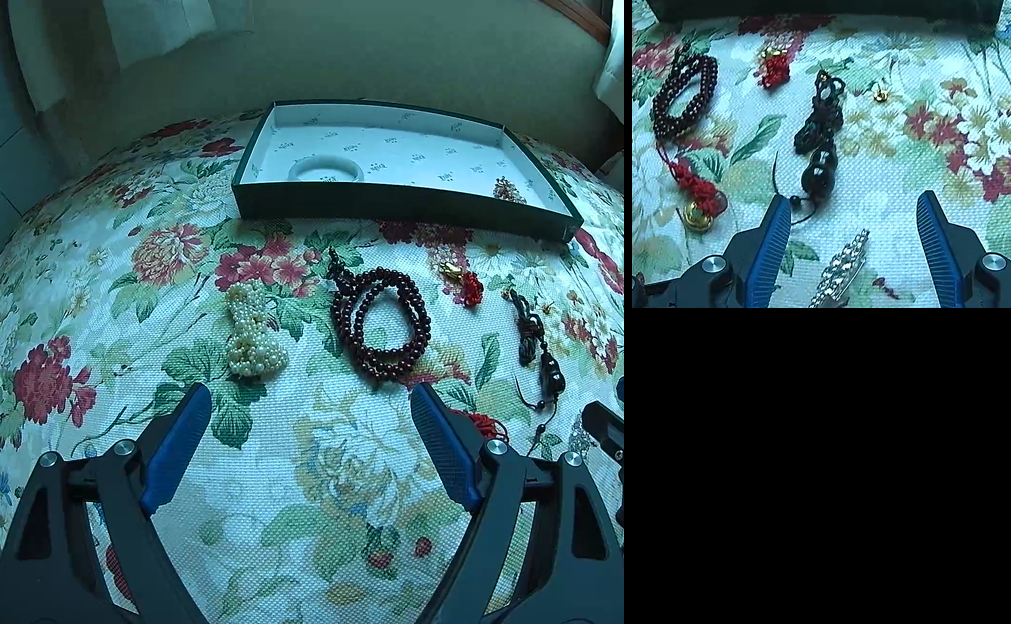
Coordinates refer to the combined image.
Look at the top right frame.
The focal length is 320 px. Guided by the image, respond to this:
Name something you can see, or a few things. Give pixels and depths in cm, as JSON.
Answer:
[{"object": "untouched rhinestone hair clip", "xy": [842, 269], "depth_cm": 14.0}, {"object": "black corded pendant", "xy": [822, 134], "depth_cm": 17.7}]

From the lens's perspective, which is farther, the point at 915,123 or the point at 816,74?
the point at 816,74

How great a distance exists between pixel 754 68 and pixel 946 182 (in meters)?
0.15

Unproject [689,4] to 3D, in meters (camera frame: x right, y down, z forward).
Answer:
(-0.128, -0.136, 0.259)

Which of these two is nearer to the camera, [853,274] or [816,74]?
[853,274]

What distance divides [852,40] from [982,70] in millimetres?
94

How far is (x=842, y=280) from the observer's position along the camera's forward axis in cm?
13.7

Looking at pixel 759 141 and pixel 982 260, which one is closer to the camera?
pixel 982 260

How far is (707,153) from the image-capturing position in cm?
19.5

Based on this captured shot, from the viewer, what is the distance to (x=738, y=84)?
22.0 cm

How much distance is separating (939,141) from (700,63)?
17.5cm

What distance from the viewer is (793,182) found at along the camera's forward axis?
17.3 cm

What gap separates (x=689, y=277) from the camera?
0.247 ft

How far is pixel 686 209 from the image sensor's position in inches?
6.75

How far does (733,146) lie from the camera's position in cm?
19.4

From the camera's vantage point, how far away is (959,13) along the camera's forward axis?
204 millimetres

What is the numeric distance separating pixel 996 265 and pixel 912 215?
80 millimetres

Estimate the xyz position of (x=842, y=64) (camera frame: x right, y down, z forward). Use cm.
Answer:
(1.4, -6.0, 21.0)
